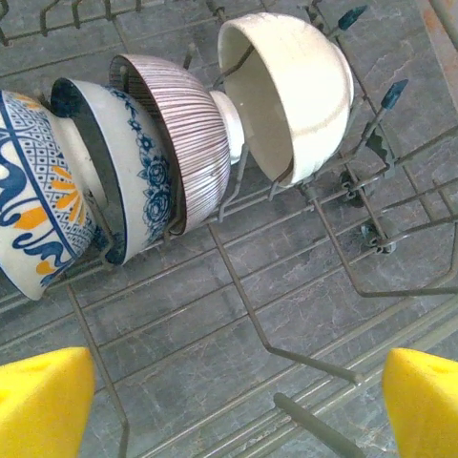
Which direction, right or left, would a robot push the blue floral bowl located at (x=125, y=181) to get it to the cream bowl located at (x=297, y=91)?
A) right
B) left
A
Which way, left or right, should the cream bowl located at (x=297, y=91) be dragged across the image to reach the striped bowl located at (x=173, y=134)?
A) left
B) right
A
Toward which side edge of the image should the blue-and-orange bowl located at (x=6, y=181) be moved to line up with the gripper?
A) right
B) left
A
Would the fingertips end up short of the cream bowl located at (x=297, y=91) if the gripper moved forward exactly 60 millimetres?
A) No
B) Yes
B
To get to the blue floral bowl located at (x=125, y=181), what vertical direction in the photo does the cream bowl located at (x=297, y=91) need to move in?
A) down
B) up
A
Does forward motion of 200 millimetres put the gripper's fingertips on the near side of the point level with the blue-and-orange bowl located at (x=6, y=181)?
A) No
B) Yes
A
